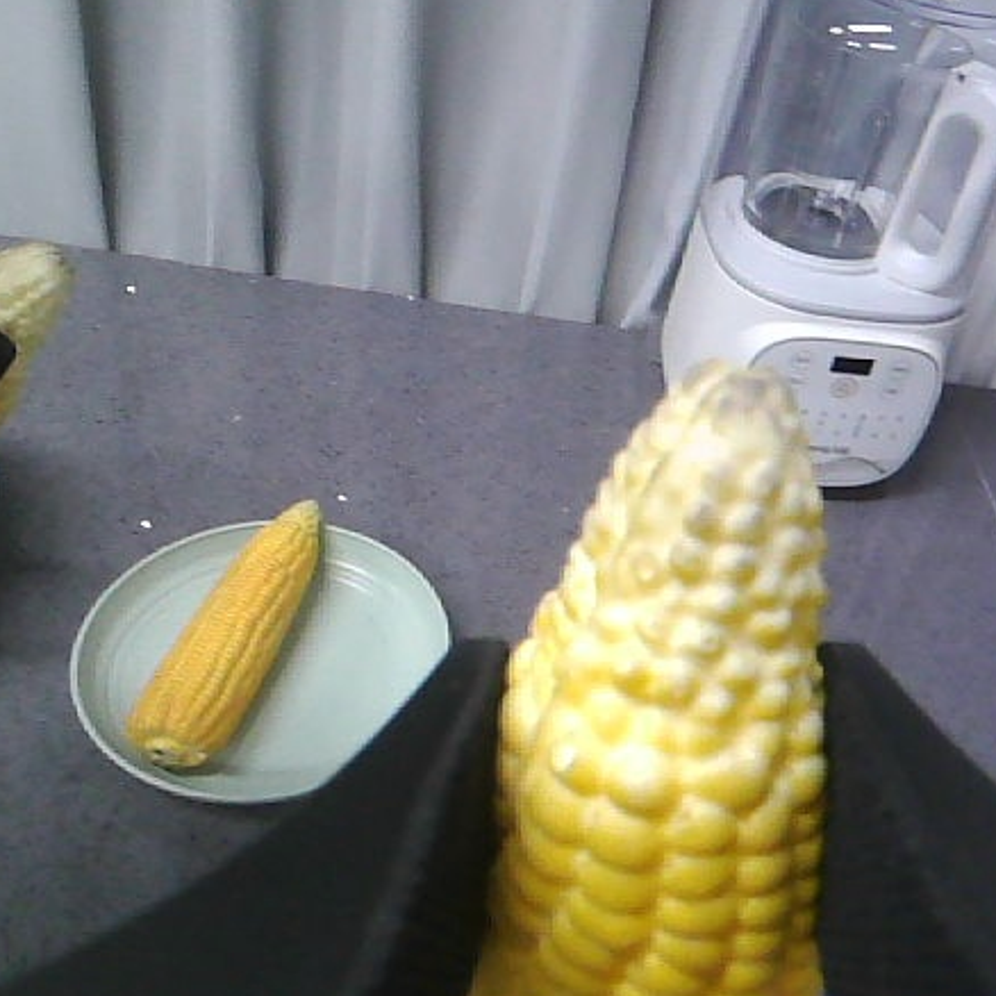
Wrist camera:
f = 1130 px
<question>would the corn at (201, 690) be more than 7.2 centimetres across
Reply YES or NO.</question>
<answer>NO.</answer>
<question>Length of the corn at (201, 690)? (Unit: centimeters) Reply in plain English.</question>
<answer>Roughly 16.5 centimetres at its longest.</answer>
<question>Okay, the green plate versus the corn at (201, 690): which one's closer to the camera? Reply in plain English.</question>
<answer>The corn sits closer.</answer>
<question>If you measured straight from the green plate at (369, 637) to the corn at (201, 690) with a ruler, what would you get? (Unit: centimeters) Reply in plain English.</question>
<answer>Estimated: 10.8 centimetres.</answer>
